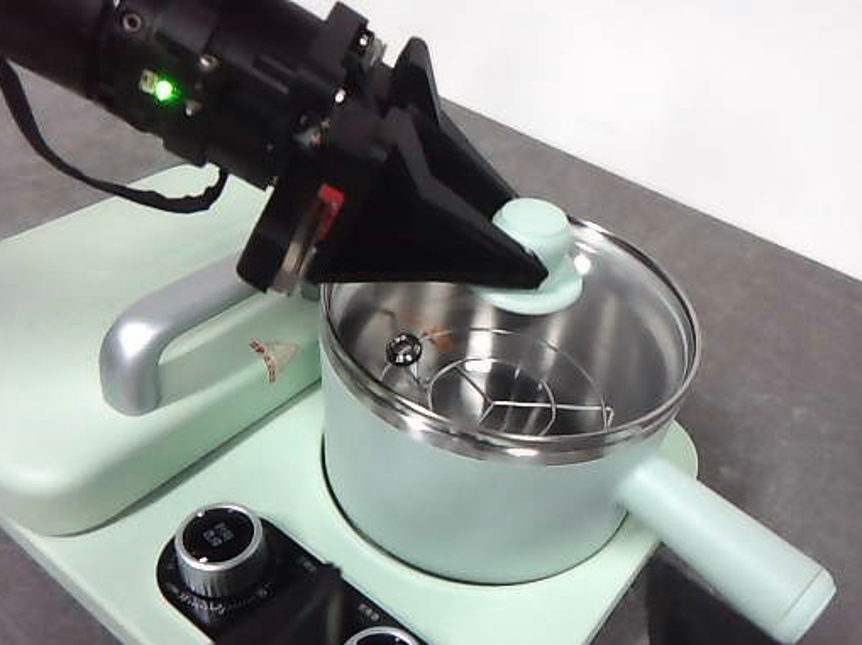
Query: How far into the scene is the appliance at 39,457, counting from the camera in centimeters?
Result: 30.4
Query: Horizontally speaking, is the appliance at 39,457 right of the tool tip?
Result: No
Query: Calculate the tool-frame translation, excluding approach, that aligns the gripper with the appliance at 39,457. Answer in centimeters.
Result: 18.0 left / 5.8 down
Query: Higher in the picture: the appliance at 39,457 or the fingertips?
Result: The appliance at 39,457
